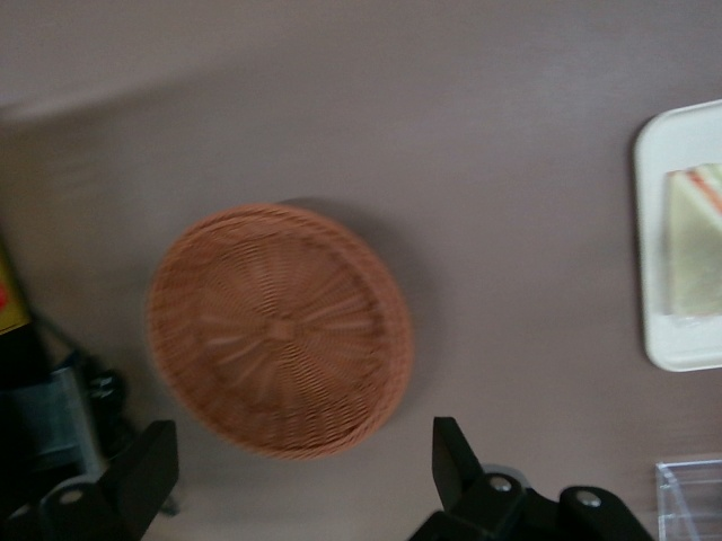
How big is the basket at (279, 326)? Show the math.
Actual size ≈ 28.9 cm
Edges: (183, 233), (378, 428)
Size in pixels = √((378 - 183)² + (428 - 233)²) = 276 px
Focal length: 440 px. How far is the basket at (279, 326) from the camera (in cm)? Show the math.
Distance from the camera = focal length · actual size / size in pixels = 440 · 28.9 / 276 = 46.1 cm
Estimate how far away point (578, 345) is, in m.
0.477
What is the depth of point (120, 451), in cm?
59.1
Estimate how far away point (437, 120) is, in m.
0.434
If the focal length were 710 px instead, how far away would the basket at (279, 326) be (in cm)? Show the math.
Distance from the camera = focal length · actual size / size in pixels = 710 · 28.9 / 276 = 74.3 cm
